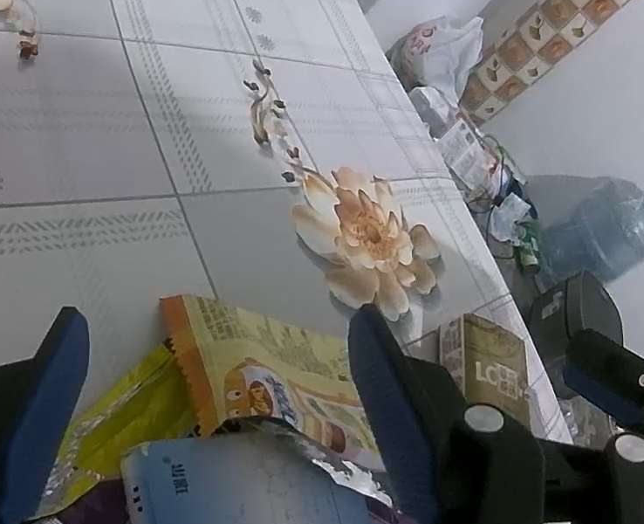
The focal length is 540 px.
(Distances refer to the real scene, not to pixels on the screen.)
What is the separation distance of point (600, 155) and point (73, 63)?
5.398ft

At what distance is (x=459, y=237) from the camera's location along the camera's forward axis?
1.222 ft

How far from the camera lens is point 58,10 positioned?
0.23 m

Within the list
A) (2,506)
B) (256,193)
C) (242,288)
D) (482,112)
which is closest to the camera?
(2,506)

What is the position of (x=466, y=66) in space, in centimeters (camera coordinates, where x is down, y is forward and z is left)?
(-56.4, 150.0, -45.1)

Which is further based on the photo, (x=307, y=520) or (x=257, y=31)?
(x=257, y=31)

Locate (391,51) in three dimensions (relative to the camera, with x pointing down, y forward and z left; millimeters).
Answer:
(-617, 1518, -224)

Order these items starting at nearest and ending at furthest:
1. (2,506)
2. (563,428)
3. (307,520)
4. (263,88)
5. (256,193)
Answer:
1. (2,506)
2. (307,520)
3. (256,193)
4. (263,88)
5. (563,428)

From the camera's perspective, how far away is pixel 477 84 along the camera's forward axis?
5.196 feet

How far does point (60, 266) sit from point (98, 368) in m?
0.04

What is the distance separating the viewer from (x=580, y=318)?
114.7 cm

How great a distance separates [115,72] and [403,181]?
20.0 centimetres

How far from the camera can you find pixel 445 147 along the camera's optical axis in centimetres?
137.4

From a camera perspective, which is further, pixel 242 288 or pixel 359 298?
pixel 359 298

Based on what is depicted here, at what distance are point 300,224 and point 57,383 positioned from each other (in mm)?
191

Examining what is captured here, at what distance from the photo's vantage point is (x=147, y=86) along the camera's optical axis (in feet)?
0.82

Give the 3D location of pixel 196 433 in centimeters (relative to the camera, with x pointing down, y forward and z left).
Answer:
(5.7, 16.7, 3.9)

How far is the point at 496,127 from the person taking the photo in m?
1.72

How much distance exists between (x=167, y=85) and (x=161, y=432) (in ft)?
0.58

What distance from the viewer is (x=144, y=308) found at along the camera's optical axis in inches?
7.66

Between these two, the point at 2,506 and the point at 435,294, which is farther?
the point at 435,294

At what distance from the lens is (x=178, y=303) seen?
197mm

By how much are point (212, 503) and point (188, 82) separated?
0.709 feet
